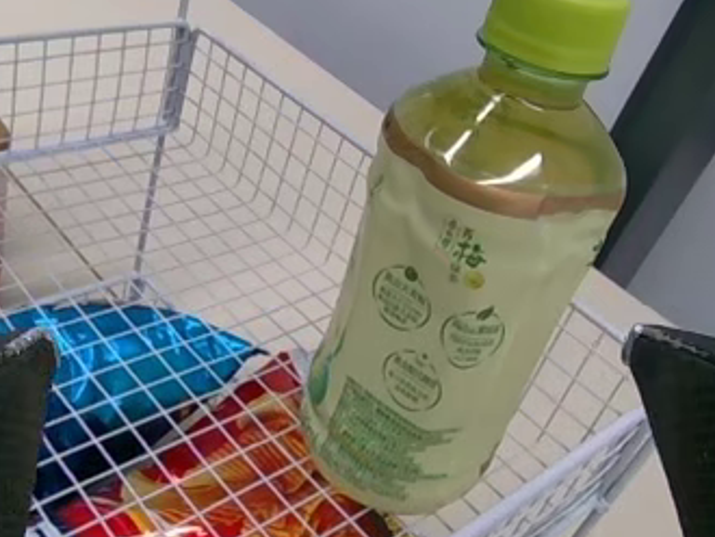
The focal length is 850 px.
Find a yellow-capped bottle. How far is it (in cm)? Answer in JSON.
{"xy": [499, 178], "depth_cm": 18.5}
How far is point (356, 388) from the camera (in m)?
0.235
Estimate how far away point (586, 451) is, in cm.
20.1
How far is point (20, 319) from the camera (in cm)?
34.2
